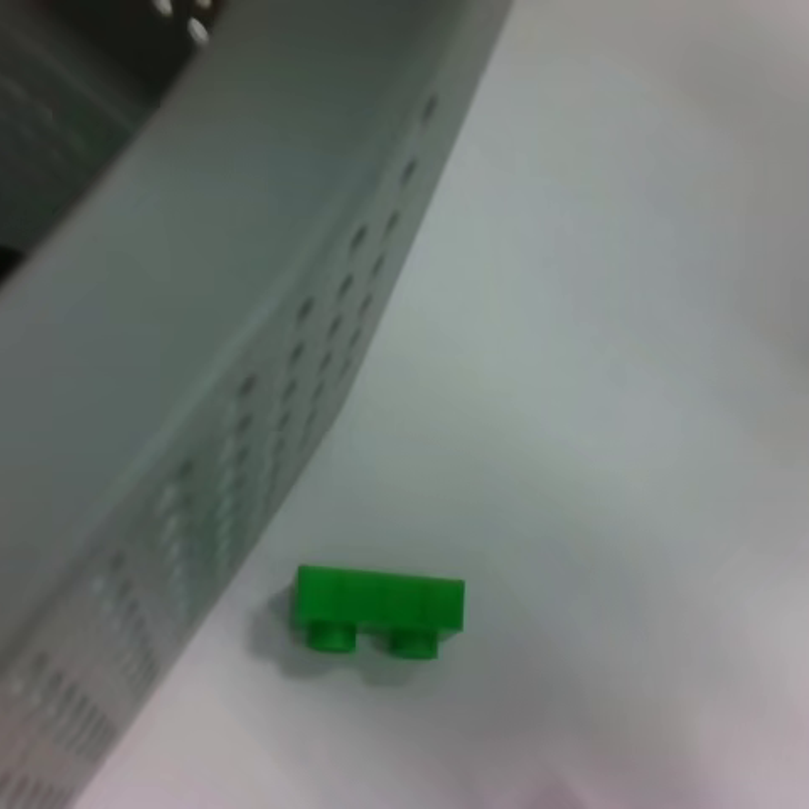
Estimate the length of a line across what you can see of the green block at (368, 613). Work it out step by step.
Real size ≈ 3.1 cm
Endpoints: (293, 607), (463, 621)
Size in the image = √((463 - 293)² + (621 - 607)²) = 171 px
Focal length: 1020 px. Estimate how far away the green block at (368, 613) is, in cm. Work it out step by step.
Depth = focal length × real size / size in the image = 1020 × 3.1 / 171 = 18.5 cm
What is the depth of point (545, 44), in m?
0.261
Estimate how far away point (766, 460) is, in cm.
22.8
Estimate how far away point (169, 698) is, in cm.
19.1
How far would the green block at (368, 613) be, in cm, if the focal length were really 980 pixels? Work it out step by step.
Depth = focal length × real size / size in the image = 980 × 3.1 / 171 = 17.8 cm
